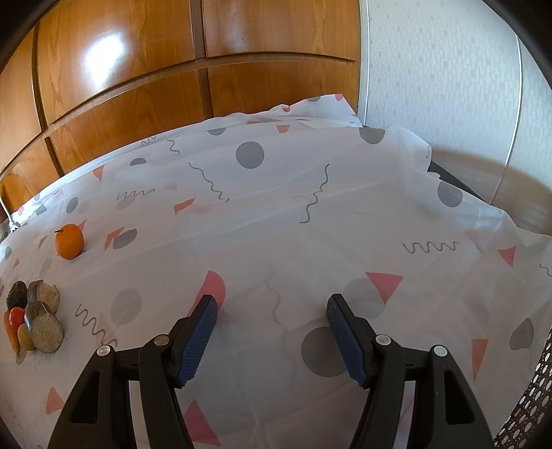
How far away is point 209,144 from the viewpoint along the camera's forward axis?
269 mm

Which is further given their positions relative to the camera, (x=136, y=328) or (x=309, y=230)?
(x=309, y=230)

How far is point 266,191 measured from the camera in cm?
20.4

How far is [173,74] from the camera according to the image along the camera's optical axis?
280 millimetres

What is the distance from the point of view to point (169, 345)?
0.227 feet

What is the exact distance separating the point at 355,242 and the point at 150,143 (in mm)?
394

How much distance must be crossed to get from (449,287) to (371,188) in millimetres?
126

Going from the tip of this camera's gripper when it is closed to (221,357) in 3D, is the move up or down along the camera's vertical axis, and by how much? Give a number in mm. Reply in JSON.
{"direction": "down", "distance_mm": 25}

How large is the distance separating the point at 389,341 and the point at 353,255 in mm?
81

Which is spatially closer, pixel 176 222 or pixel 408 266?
pixel 408 266

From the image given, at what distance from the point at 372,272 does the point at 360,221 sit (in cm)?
5.2

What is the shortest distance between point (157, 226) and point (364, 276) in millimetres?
179

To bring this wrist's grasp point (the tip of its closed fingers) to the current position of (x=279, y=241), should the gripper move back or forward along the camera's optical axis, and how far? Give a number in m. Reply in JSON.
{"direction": "forward", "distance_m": 0.027}

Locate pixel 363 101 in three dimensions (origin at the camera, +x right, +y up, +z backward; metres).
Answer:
(0.241, 0.365, -0.429)

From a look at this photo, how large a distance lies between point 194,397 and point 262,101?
47.9cm

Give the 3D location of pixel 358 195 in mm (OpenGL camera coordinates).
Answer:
(85, 44, -191)

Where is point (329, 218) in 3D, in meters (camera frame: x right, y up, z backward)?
(0.048, 0.019, -0.171)

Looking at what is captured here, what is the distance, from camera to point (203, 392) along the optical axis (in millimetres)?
82

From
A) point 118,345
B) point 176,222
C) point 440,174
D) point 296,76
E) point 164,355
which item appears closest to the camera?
point 164,355

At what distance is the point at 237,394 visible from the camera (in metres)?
0.083

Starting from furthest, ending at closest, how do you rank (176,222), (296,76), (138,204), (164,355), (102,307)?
(296,76) > (138,204) > (176,222) > (102,307) > (164,355)

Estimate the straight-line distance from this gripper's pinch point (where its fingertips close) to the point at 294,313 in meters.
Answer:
0.019

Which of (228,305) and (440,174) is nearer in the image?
(228,305)

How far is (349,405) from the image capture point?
7.4cm

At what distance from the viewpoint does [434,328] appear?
9.5 centimetres

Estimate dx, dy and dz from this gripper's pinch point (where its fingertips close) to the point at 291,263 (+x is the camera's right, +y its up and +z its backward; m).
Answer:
(0.013, 0.021, -0.012)

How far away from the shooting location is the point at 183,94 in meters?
0.316
